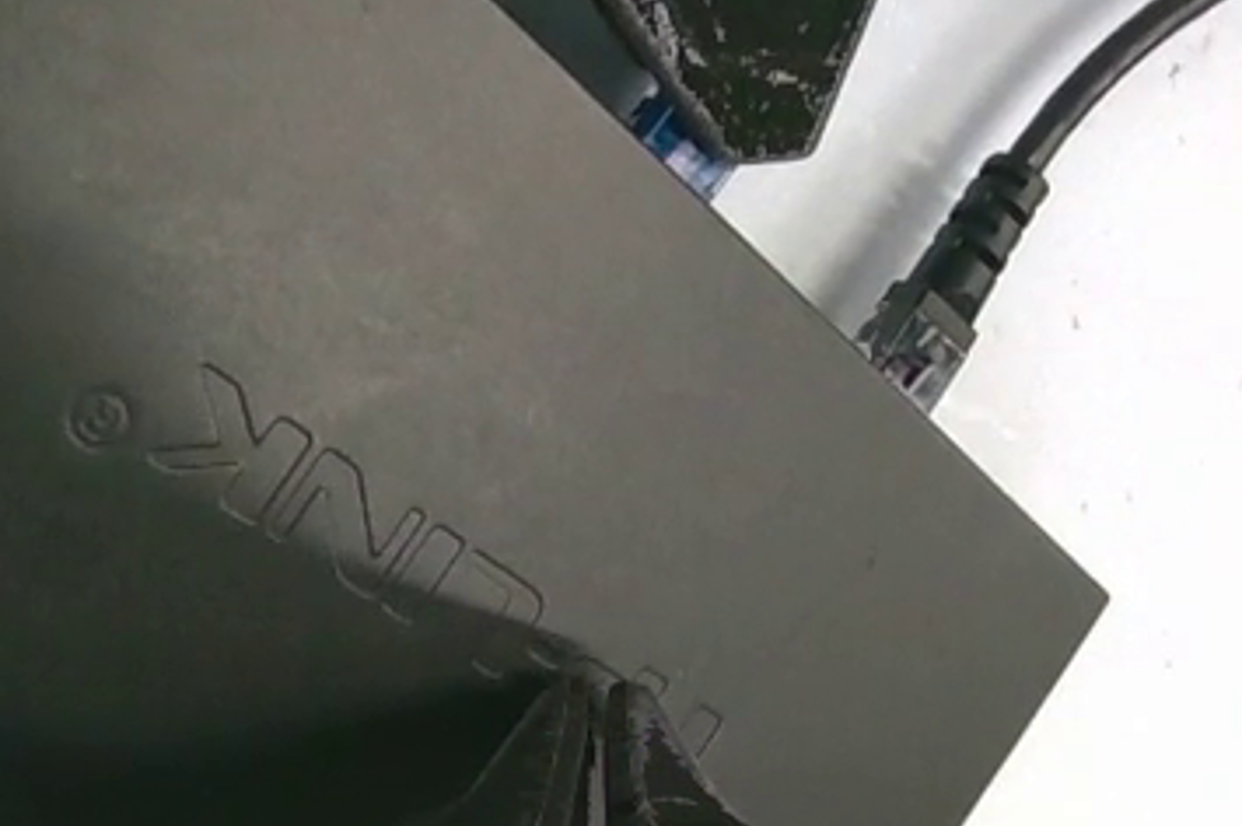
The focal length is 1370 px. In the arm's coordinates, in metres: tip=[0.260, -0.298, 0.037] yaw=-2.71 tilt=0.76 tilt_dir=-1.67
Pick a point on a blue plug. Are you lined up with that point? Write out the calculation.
Blue plug: pixel (676, 138)
Where the gripper would land if lowered vertically: (564, 709)
Offset right in the picture ≈ 0.019 m
Offset up in the picture ≈ 0.062 m
Picture right, in the arm's axes = (cos(yaw), sin(yaw)) = (cos(-2.71), sin(-2.71)) = (-0.908, -0.418)
Picture up, in the arm's axes = (-sin(yaw), cos(yaw)) = (0.418, -0.908)
Move = offset right · picture right + offset up · picture up = 0.019 · (-0.908, -0.418) + 0.062 · (0.418, -0.908) = (0.009, -0.064) m
Target = tip + move = (0.260, -0.298) + (0.009, -0.064) = (0.269, -0.362) m
Distance to move = √(0.009² + (-0.064)²) = 0.065 m
Lined up (within 0.02 m)? 0.065 ≥ 0.02, so no
